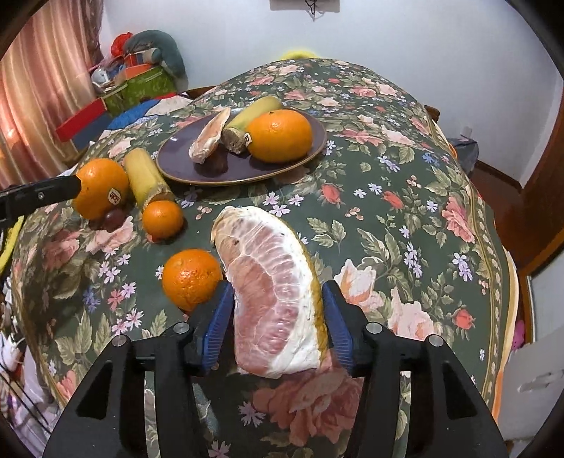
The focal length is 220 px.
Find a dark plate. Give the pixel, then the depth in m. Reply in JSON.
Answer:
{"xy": [176, 160], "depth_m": 0.217}

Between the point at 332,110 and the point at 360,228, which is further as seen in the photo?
the point at 332,110

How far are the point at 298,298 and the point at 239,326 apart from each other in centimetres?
3.6

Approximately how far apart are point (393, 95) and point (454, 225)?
0.412 m

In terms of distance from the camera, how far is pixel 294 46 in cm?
98.1

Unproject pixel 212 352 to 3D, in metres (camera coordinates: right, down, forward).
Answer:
(-0.024, 0.045, 0.071)

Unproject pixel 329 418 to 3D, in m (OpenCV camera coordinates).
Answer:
(0.028, 0.097, 0.081)

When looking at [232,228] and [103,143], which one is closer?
[232,228]

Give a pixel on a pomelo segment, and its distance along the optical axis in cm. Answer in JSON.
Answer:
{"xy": [272, 285], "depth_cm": 11.2}

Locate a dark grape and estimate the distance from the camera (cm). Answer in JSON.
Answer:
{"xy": [112, 216], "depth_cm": 16.4}

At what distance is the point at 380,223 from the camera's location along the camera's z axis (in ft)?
0.519

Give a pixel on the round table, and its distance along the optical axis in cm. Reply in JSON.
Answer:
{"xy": [405, 196], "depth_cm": 18.8}

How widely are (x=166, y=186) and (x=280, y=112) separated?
121mm

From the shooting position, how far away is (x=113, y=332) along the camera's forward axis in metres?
0.103

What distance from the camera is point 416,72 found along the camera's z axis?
2.813 feet

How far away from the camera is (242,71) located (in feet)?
3.928

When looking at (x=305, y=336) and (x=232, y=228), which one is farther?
(x=232, y=228)

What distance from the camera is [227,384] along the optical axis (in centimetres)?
9.3

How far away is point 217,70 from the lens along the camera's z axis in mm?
1211

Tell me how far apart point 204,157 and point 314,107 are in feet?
0.902

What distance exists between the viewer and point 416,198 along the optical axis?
192 millimetres

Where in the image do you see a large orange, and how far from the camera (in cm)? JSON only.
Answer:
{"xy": [100, 189], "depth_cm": 14.7}
